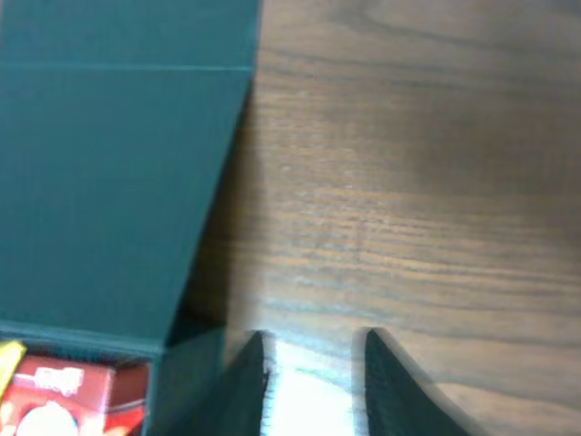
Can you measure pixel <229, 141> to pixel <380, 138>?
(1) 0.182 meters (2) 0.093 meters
(2) 0.093 meters
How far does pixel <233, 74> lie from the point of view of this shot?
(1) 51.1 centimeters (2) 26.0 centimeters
(2) 26.0 centimeters
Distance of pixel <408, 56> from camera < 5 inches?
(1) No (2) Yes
(1) No
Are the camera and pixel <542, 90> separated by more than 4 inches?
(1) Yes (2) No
(1) Yes
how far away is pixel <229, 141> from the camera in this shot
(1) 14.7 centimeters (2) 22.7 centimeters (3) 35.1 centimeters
(2) 22.7 centimeters
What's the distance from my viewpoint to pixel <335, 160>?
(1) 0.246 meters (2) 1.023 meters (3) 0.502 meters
(1) 0.246 meters
